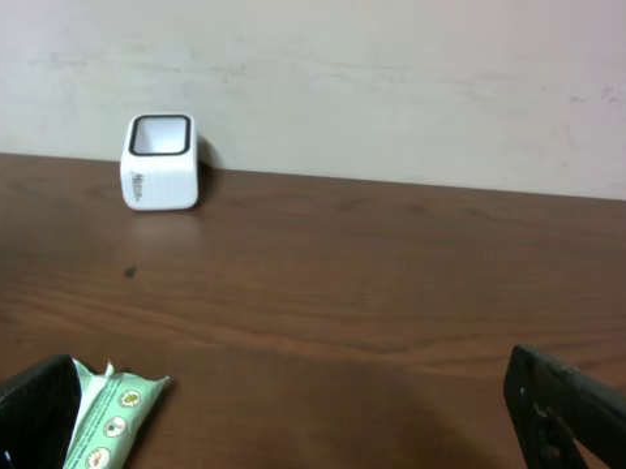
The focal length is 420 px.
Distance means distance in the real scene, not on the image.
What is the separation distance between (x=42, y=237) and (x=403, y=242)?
39.4cm

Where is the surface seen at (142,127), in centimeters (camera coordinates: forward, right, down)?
(51.8, -21.5, -13.6)

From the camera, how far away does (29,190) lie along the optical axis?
528 mm

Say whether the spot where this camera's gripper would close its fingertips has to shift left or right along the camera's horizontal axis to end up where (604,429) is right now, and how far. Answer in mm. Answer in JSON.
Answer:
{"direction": "right", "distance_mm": 53}

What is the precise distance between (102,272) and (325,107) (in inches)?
13.83

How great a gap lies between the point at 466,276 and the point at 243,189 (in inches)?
11.85

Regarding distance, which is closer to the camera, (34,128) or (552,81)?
(552,81)

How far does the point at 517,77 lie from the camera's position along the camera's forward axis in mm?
539

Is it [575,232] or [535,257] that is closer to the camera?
[535,257]

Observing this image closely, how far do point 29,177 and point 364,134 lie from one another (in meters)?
0.471

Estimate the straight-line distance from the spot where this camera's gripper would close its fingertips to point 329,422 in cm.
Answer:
20.1

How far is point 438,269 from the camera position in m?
0.434

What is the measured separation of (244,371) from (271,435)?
54 mm

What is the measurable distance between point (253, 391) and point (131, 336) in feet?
0.369

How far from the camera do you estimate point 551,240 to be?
19.66 inches

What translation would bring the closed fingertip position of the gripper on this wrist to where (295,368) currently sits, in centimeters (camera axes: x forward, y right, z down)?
(21.7, -0.7, 6.4)

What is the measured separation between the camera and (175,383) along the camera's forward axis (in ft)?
0.954

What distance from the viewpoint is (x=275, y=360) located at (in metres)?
0.317

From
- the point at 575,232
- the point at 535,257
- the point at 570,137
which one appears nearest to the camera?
the point at 535,257

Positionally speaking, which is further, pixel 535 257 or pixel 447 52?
pixel 447 52

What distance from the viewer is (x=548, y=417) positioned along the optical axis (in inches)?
3.30

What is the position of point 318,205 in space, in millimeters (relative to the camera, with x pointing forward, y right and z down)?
(543, 6, -37)

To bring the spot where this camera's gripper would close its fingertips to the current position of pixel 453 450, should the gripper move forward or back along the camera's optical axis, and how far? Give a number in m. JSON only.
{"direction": "forward", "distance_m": 0.171}

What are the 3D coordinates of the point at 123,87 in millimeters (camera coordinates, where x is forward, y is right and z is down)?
(576, -268, -207)

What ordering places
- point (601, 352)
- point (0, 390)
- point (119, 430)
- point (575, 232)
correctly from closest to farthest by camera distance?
point (0, 390) → point (119, 430) → point (601, 352) → point (575, 232)

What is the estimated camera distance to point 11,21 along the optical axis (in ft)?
1.778

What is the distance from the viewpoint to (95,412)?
9.37 inches
